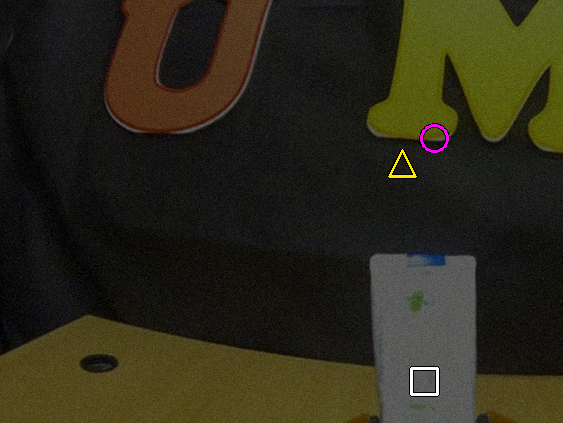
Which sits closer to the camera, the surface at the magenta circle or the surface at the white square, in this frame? the surface at the white square
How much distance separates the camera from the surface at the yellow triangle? approx. 0.499 m
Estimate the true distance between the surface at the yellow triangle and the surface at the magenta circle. approx. 0.050 m
